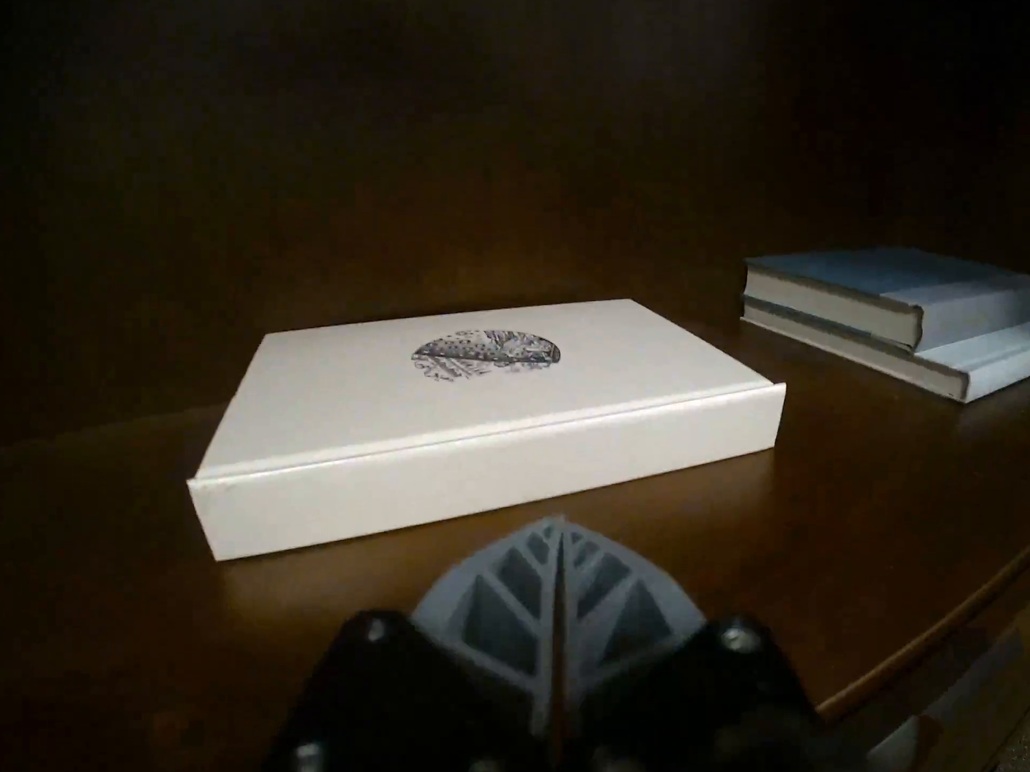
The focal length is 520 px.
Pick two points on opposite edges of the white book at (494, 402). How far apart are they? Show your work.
Physical span ≈ 22.7 cm
Edge pixels: (205, 454), (734, 359)
Span in the image = √((734 − 205)² + (454 − 359)²) = 537 px
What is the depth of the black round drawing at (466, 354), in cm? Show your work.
Physical span ≈ 7.2 cm
Edge pixels: (413, 362), (551, 342)
Span in the image = √((551 − 413)² + (362 − 342)²) = 139 px
Depth = focal length × physical span ÷ span in the image = 520 × 7.2 ÷ 139 = 26.9 cm
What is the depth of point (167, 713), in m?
0.114
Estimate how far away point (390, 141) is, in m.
0.286
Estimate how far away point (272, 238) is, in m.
0.278
